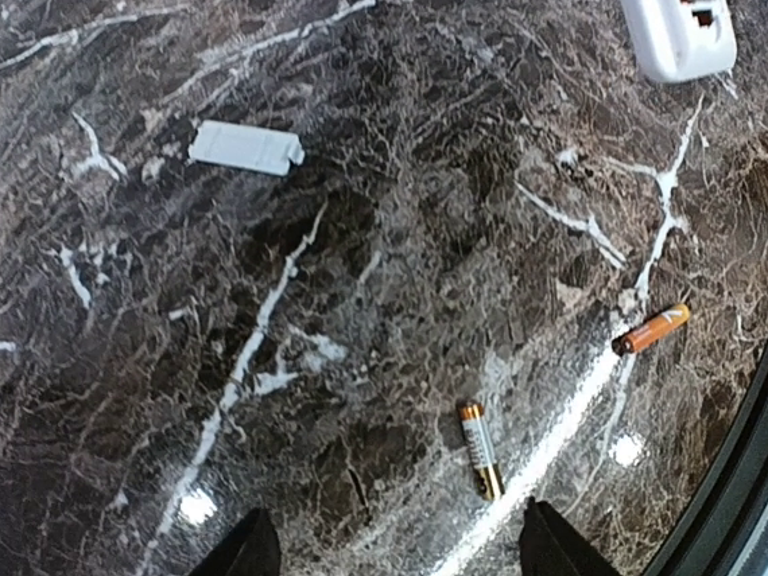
Input: From the wrist camera, does the orange battery near (663, 323) show up left or right of the gripper?
Output: right
Input: Along the approach direction, how far is the orange battery near (663, 323) past the fingertips?
Output: roughly 11.5 centimetres
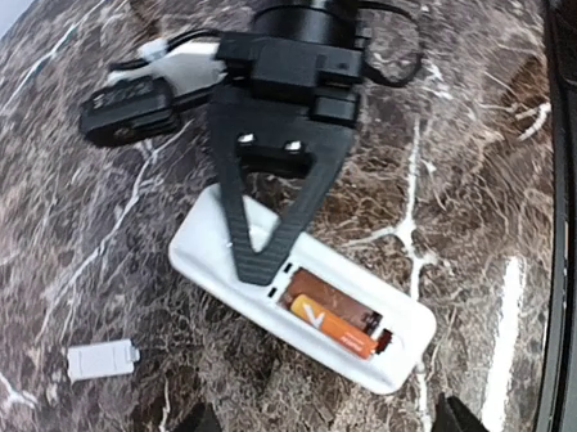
Input: Along the approach direction, how far is the orange battery past the fingertips?
Output: roughly 9.6 centimetres
